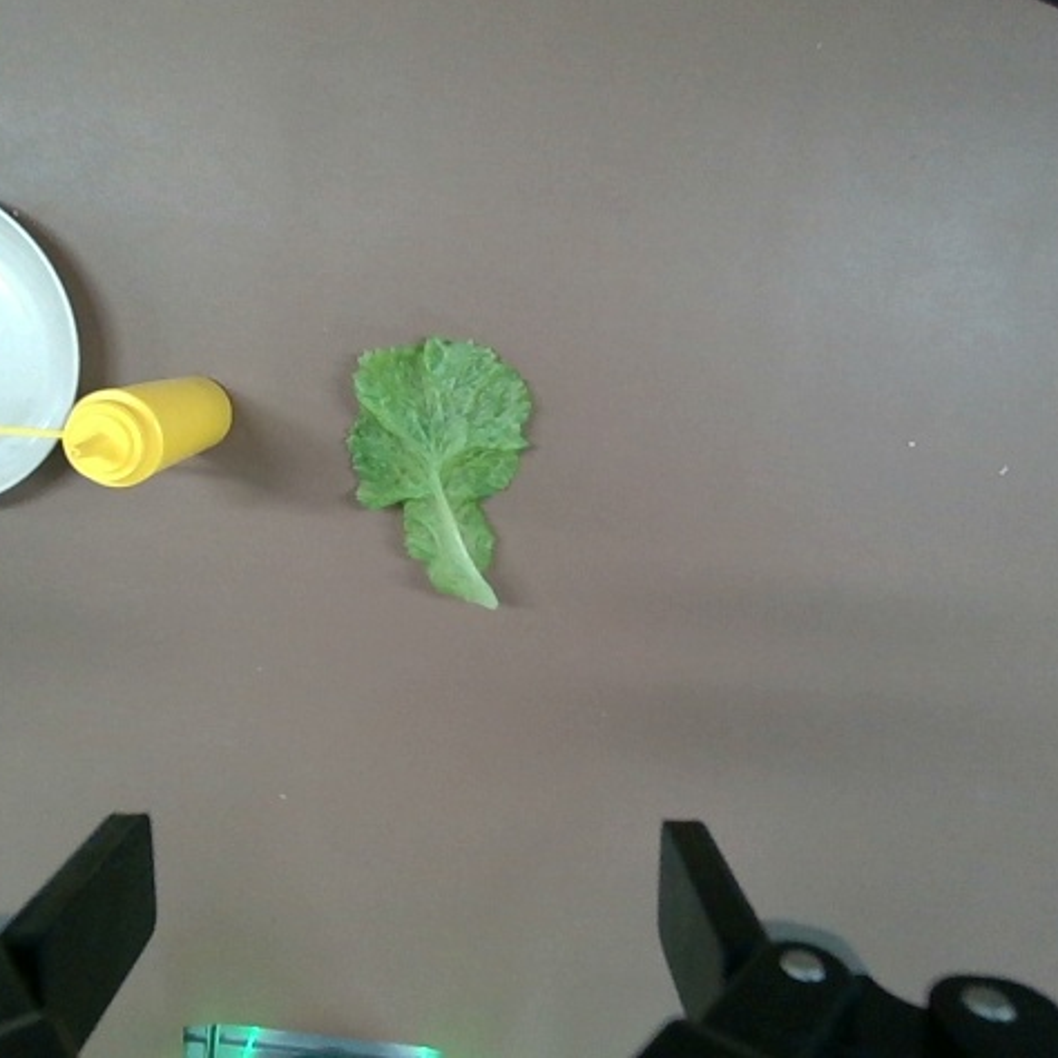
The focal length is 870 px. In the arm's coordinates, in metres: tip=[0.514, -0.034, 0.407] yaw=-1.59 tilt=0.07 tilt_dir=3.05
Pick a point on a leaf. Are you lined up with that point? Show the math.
Leaf: at (445, 409)
Where the gripper would land: (451, 509)
Error right in the image ≈ -0.002 m
Error up in the image ≈ 0.062 m
Image right, in the arm's axes = (cos(yaw), sin(yaw)) = (cos(-1.59), sin(-1.59)) = (-0.019, -1.000)
Image up, in the arm's axes = (-sin(yaw), cos(yaw)) = (1.000, -0.019)
Move = error right × image right + error up × image up = -0.002 × (-0.019, -1.000) + 0.062 × (1.000, -0.019) = (0.062, 0.001) m
New position = tip + move = (0.514, -0.034) + (0.062, 0.001) = (0.576, -0.033) m
Length of the move = √(0.062² + 0.001²) = 0.062 m
Lined up (within 0.02 m)? 0.062 ≥ 0.02, so no
